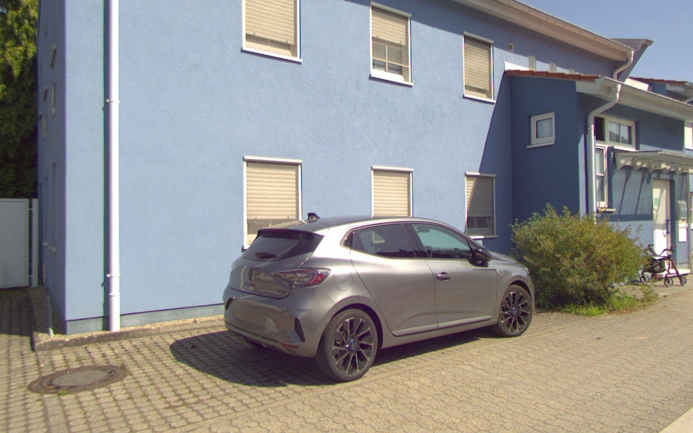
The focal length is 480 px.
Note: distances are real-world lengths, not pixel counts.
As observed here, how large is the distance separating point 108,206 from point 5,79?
10671mm

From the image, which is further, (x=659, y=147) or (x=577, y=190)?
(x=659, y=147)

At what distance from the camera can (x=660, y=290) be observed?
920 cm

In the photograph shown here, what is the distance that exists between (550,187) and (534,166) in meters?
0.58

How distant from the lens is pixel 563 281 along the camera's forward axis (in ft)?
24.3

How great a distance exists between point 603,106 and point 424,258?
6.39m

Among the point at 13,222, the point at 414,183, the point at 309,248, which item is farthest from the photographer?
the point at 13,222

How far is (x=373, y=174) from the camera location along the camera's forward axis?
8200 mm

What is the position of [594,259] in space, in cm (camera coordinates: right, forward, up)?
(389, 758, -65)

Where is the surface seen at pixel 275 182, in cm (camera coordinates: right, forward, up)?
(-107, 715, 49)

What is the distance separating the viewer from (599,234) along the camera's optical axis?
7411 millimetres

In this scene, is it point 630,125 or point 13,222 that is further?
point 630,125

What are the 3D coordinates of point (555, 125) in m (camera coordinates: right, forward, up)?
(4.23, 9.76, 1.78)

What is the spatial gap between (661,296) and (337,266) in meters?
7.04

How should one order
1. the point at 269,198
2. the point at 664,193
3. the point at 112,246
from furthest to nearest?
the point at 664,193 → the point at 269,198 → the point at 112,246

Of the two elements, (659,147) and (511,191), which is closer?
(511,191)

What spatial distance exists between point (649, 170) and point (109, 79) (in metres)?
11.0

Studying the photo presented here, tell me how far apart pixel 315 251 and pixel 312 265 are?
142mm

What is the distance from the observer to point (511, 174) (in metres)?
10.4

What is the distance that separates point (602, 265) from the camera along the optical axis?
7.43m

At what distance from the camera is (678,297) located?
27.8 ft

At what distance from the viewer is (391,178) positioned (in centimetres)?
847

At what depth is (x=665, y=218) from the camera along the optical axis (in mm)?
11670
